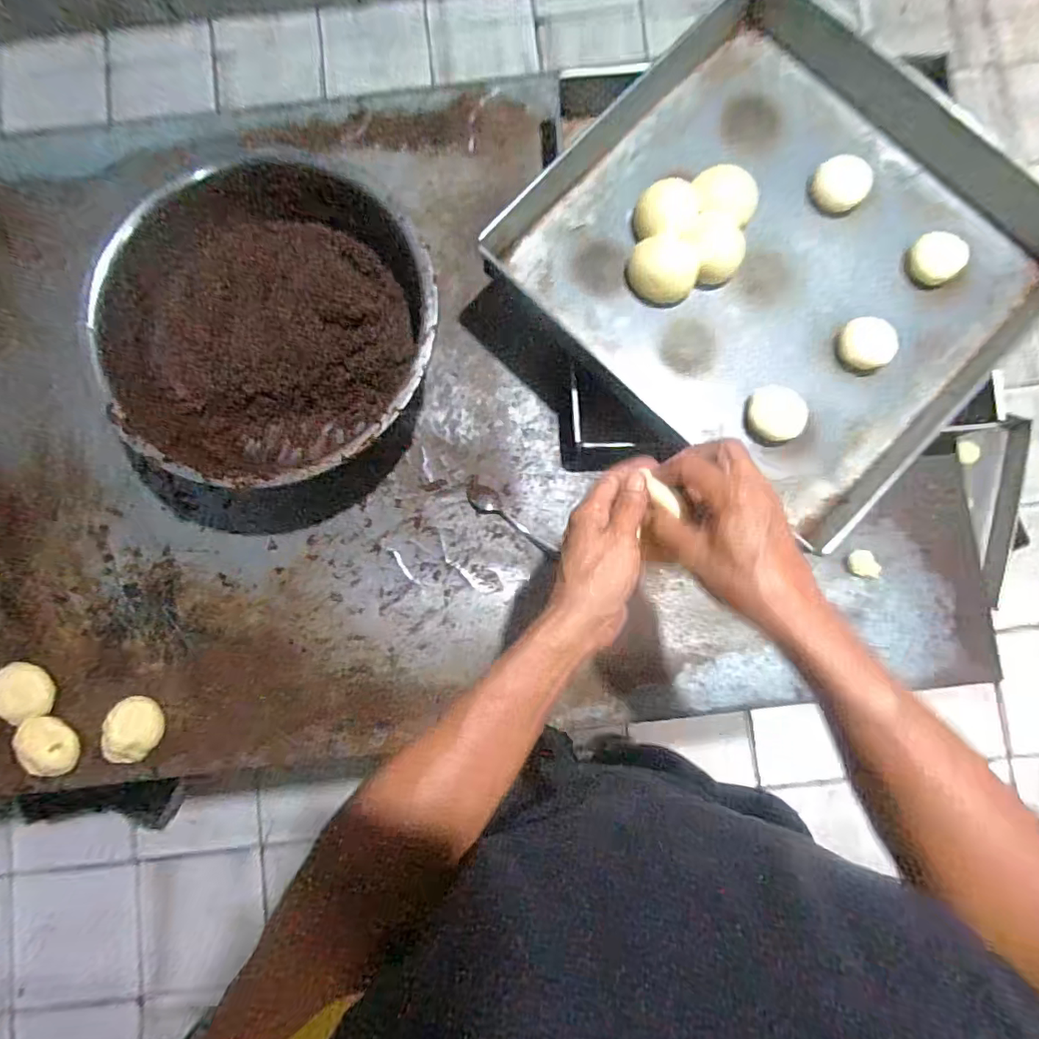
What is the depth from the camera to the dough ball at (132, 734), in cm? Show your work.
Opposite edges: (132, 695), (132, 764)
Physical size across the view ≈ 7.6 cm
Size in pixels = 764 − 695 = 69 px
Focal length ≈ 550 px
Distance from the camera = focal length × physical size ÷ size in pixels = 550 × 7.6 ÷ 69 = 60.6 cm
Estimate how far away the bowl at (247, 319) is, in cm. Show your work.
Opposite edges: (85, 326), (436, 324)
Physical size across the view ≈ 38.3 cm
Size in pixels = √((436 − 85)² + (326 − 324)²) = 351 px
Distance from the camera = focal length × physical size ÷ size in pixels = 550 × 38.3 ÷ 351 = 60.0 cm
